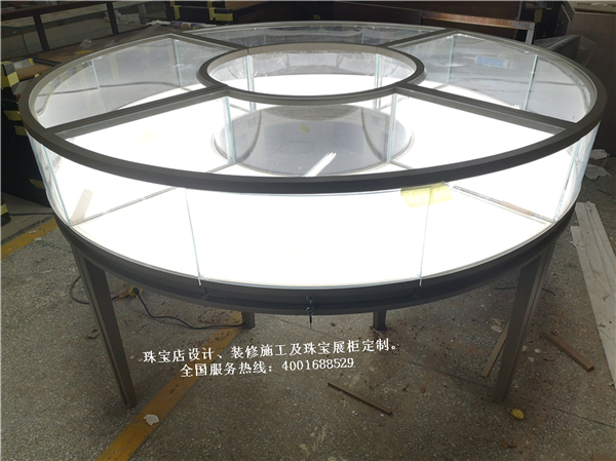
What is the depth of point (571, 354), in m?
1.887
